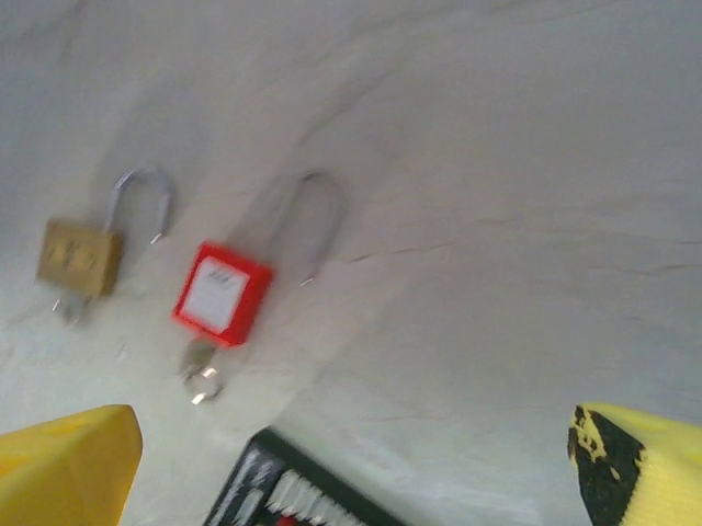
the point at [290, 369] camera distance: 23cm
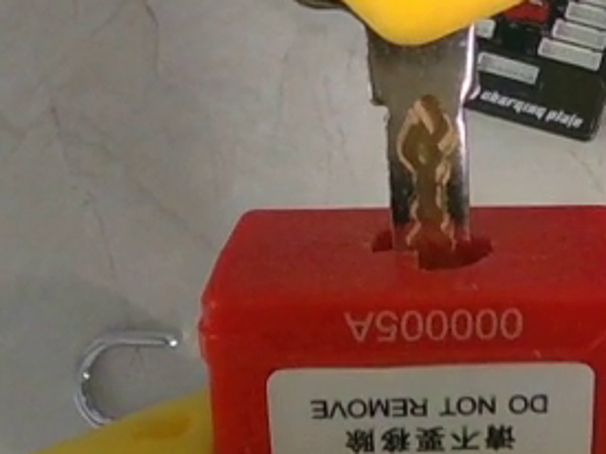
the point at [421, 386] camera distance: 7cm
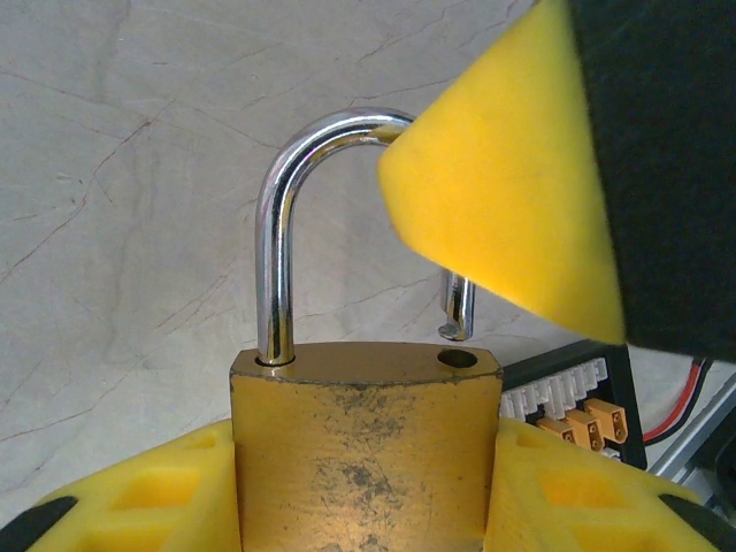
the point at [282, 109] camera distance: 18cm
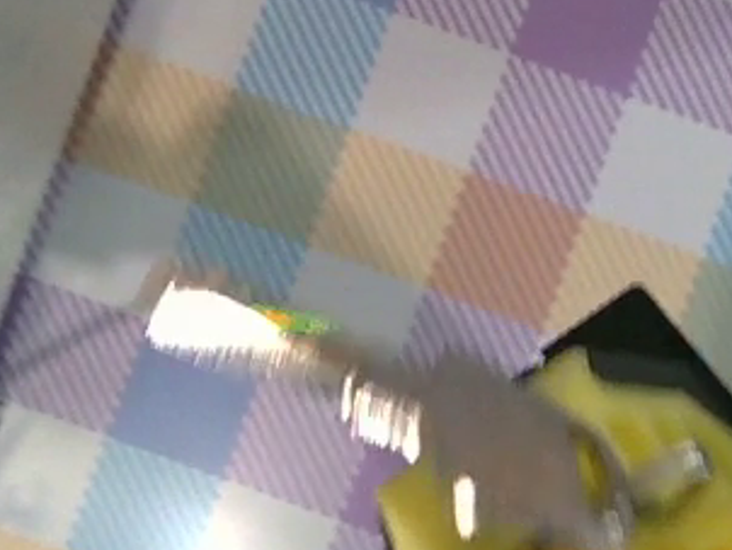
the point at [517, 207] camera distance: 67cm
